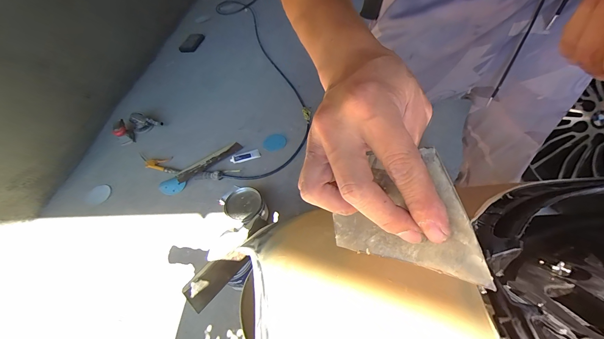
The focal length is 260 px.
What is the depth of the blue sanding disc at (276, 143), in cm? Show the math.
Edge pixels: (262, 142), (287, 142)
Real size ≈ 12.5 cm
Apparent size = 287 - 262 = 25 px
Distance from the camera = focal length · real size / apparent size = 260 · 12.5 / 25 = 130.0 cm
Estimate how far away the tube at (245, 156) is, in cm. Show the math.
Edge pixels: (229, 160), (260, 153)
Real size ≈ 15.3 cm
Apparent size = √((260 - 229)² + (160 - 153)²) = 32 px
Distance from the camera = focal length · real size / apparent size = 260 · 15.3 / 32 = 124.3 cm
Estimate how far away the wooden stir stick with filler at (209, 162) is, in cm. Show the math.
Edge pixels: (177, 179), (240, 144)
Real size ≈ 35.3 cm
Apparent size = √((240 - 177)² + (179 - 144)²) = 72 px
Distance from the camera = focal length · real size / apparent size = 260 · 35.3 / 72 = 127.5 cm
